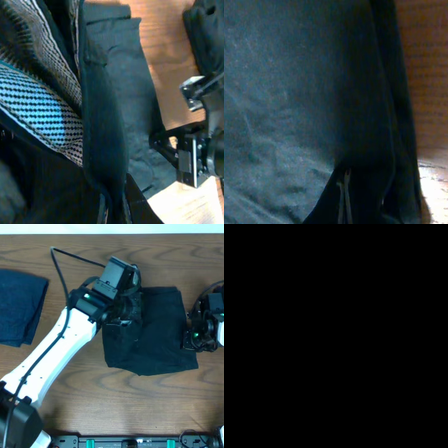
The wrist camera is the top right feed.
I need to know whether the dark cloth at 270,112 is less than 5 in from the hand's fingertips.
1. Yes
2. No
1
